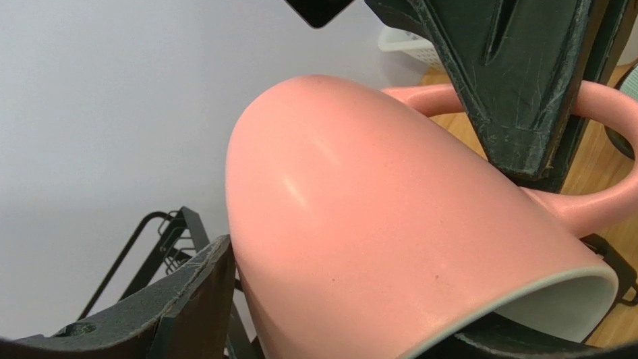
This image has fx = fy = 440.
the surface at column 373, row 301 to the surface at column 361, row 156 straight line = 3.6 cm
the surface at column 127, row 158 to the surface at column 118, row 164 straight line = 1.3 cm
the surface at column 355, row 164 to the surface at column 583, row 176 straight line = 40.5 cm
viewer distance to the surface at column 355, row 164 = 10.2 cm
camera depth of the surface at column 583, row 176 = 42.5 cm
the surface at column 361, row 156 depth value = 10.3 cm
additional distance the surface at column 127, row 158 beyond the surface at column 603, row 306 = 43.1 cm
